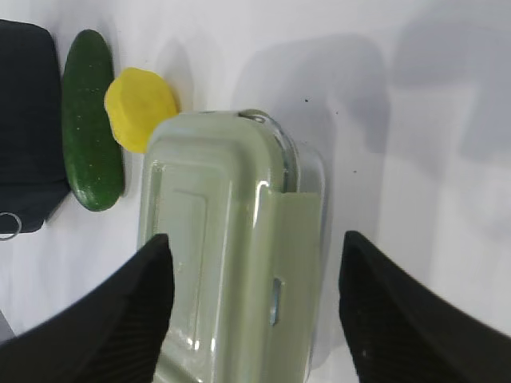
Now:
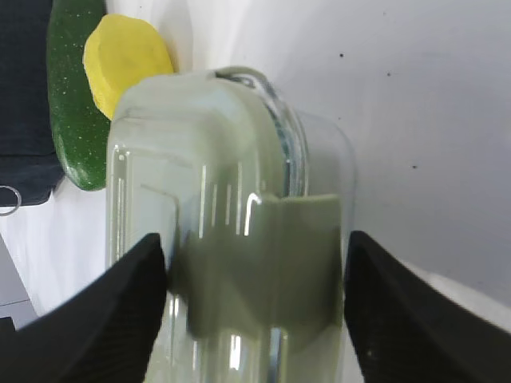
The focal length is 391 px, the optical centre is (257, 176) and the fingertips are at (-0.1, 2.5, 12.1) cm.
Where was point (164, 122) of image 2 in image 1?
[196, 143]
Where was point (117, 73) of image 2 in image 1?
[136, 112]
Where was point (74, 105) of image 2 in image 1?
[86, 139]
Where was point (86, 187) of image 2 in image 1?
[94, 207]
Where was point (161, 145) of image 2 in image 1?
[194, 159]
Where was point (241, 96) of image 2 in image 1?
[257, 128]
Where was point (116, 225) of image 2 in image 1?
[152, 220]
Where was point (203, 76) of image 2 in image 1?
[230, 115]
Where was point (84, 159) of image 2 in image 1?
[93, 184]
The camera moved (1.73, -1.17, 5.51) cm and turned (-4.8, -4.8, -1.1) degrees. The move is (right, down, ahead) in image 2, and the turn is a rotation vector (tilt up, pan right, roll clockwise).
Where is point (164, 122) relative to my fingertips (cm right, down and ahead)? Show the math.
Match in image 1: (196, 143)
Lens distortion: small
With the camera's turn undone = (196, 143) rotated by (4.8, 4.8, 1.1) degrees = (230, 109)
Shift in x = 230 − 164 = 66 px
Pixels from centre = 230 − 257 = -27 px
Depth = (focal length × move right − pixels from centre × move ahead) ÷ shift = (391 × 1.73 − (-27) × 5.51) ÷ 66 = (676.43 − (-148.77)) ÷ 66 = 825.2 ÷ 66 = 12.5 cm
Right of the camera = (x − centre x) × depth ÷ focal length = (164 − 257) × 12.5 ÷ 391 = -3.0 cm
Down from the camera = (y − centre y) × depth ÷ focal length = (122 − 176) × 12.5 ÷ 391 = -1.7 cm
From the fingertips = (right, down, depth) − fingertips = (-3.0, -1.7, 12.5) − (-0.1, 2.5, 12.1) = (-2.9, -4.2, 0.4) cm
Is that point where the fingertips would close? no
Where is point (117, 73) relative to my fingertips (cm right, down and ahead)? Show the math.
Match in image 1: (136, 112)
Lens distortion: small
With the camera's turn undone = (136, 112) rotated by (4.8, 4.8, 1.1) degrees = (171, 78)
Shift in x = 171 − 117 = 54 px
Pixels from centre = 171 − 257 = -86 px
Depth = (focal length × move right − pixels from centre × move ahead) ÷ shift = (391 × 1.73 − (-86) × 5.51) ÷ 54 = (676.43 − (-473.86)) ÷ 54 = 1150.29 ÷ 54 = 21.3 cm
Right of the camera = (x − centre x) × depth ÷ focal length = (117 − 257) × 21.3 ÷ 391 = -7.6 cm
Down from the camera = (y − centre y) × depth ÷ focal length = (73 − 176) × 21.3 ÷ 391 = -5.6 cm
From the fingertips = (right, down, depth) − fingertips = (-7.6, -5.6, 21.3) − (-0.1, 2.5, 12.1) = (-7.5, -8.1, 9.2) cm
Is that point where the fingertips would close? no
